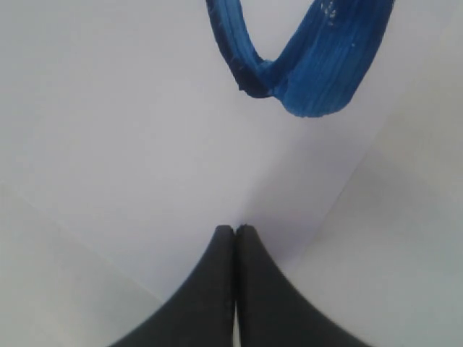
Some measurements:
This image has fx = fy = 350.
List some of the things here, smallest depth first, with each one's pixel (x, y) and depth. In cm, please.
1. blue painted strip: [320, 70], 14.2 cm
2. white paper sheet: [125, 123], 14.5 cm

